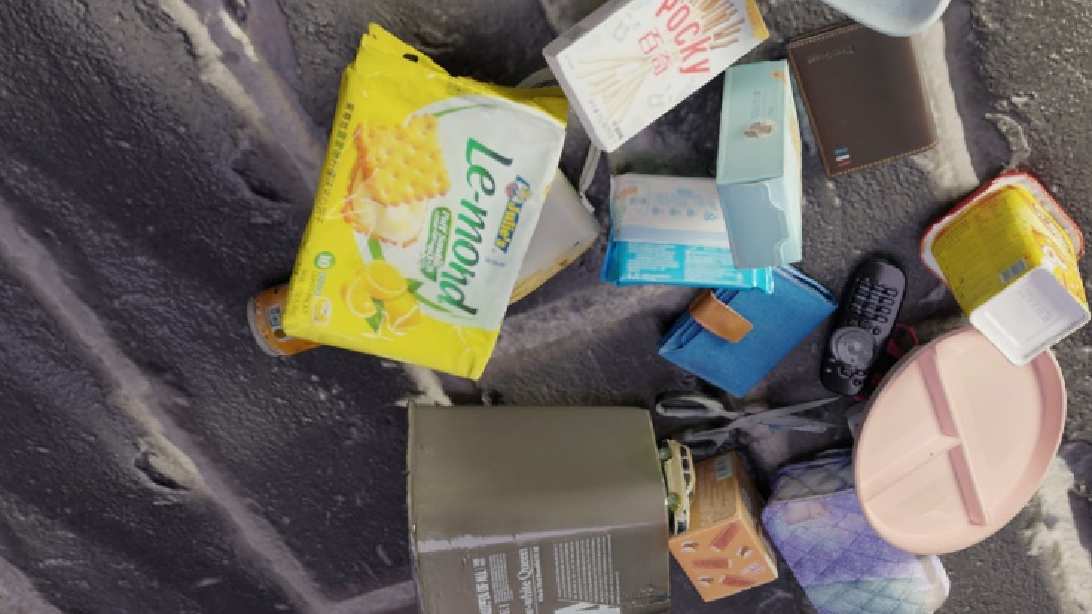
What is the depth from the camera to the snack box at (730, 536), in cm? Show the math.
Edge pixels: (697, 463), (737, 593)
True size parallel to the image plane ≈ 13.0 cm
Size in pixels = sqrt((737 - 697)^2 + (593 - 463)^2) = 136 px
Focal length ≈ 1370 px
Depth = focal length * true size / size in pixels = 1370 * 13.0 / 136 = 131.0 cm
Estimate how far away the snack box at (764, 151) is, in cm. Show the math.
Edge pixels: (756, 61), (763, 268)
True size parallel to the image plane ≈ 15.3 cm
Size in pixels = sqrt((763 - 756)^2 + (268 - 61)^2) = 207 px
Depth = focal length * true size / size in pixels = 1370 * 15.3 / 207 = 101.3 cm
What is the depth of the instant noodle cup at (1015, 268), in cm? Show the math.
Edge pixels: (964, 199), (1069, 336)
True size parallel to the image plane ≈ 14.2 cm
Size in pixels = sqrt((1069 - 964)^2 + (336 - 199)^2) = 173 px
Depth = focal length * true size / size in pixels = 1370 * 14.2 / 173 = 112.5 cm
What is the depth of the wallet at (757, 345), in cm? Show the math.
Edge pixels: (693, 374), (801, 272)
True size parallel to the image plane ≈ 13.0 cm
Size in pixels = sqrt((801 - 693)^2 + (374 - 272)^2) = 149 px
Depth = focal length * true size / size in pixels = 1370 * 13.0 / 149 = 119.5 cm
